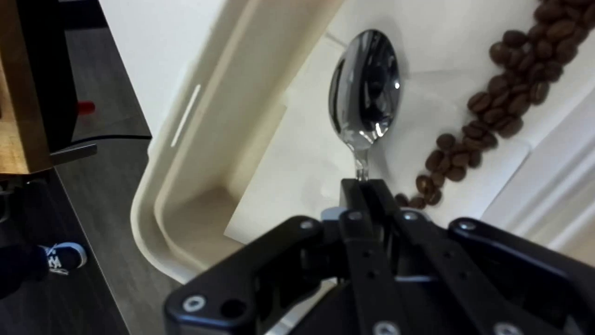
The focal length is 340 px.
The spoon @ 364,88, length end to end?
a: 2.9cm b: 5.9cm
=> b
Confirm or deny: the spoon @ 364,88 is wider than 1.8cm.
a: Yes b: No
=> a
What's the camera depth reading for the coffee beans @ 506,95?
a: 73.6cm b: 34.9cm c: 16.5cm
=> c
